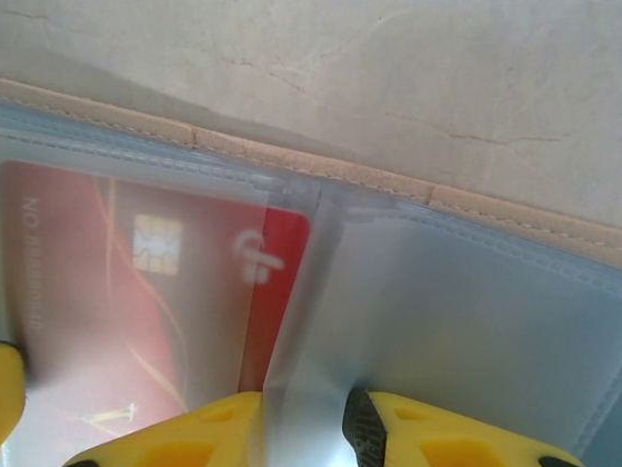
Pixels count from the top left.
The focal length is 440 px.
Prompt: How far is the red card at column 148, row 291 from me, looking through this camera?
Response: 3.3 inches

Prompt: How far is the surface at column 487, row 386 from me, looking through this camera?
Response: 3.3 inches

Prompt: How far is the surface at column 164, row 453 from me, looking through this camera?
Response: 2.7 inches

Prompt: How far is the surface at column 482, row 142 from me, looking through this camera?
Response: 2.9 inches

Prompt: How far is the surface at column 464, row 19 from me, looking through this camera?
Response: 2.7 inches

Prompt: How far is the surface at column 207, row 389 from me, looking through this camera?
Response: 3.5 inches

